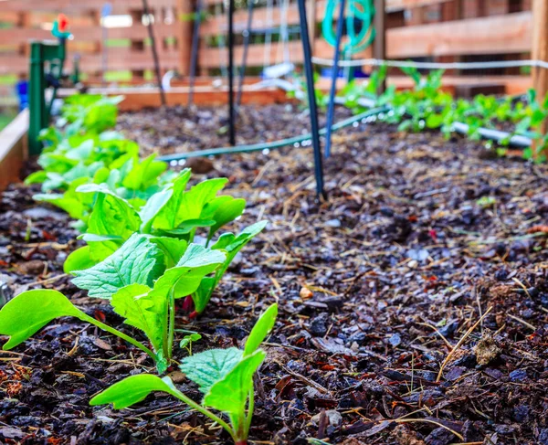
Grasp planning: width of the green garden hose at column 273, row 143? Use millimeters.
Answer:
15 mm
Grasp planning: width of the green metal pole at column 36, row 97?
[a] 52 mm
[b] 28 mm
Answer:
[a] 52 mm
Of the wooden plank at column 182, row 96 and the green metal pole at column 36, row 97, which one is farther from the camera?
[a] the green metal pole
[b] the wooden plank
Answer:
[b] the wooden plank
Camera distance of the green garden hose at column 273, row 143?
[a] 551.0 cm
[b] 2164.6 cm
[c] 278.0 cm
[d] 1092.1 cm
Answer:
[c] 278.0 cm
